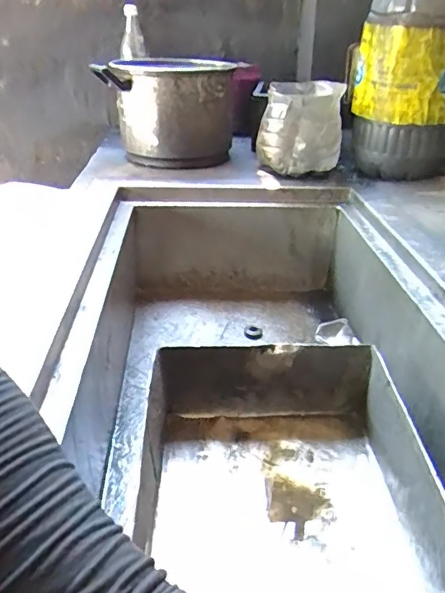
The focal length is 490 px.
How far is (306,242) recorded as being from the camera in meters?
0.971

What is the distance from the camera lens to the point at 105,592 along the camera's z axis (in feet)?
0.846

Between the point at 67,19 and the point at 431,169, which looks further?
the point at 67,19

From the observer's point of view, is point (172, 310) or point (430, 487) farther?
point (172, 310)

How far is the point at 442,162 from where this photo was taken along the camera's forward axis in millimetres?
934

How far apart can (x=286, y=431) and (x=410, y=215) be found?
1.375ft

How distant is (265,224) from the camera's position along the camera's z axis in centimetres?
94.3

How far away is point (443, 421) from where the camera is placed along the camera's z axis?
540mm

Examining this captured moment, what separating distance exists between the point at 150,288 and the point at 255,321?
0.761 ft

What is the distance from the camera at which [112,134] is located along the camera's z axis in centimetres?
127.2

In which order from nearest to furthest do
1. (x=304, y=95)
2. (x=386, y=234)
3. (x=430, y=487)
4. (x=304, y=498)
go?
(x=430, y=487)
(x=304, y=498)
(x=386, y=234)
(x=304, y=95)

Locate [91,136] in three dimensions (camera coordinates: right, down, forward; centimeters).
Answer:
(-39.8, -49.0, 151.8)

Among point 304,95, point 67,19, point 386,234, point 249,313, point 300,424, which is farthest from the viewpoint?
point 67,19

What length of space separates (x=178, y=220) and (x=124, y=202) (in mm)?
101

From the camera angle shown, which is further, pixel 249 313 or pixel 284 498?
pixel 249 313

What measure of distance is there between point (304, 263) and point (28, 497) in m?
0.789

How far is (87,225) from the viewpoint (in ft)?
4.432

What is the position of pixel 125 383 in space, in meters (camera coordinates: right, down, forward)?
(-0.143, 0.129, 0.736)

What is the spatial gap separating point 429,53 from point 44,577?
2.983 ft

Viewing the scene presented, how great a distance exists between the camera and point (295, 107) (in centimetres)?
90.6

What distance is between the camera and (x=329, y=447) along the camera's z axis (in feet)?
2.033

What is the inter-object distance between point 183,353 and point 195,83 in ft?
1.871

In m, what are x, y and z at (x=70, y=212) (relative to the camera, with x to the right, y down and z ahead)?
(-0.418, -0.232, 1.375)
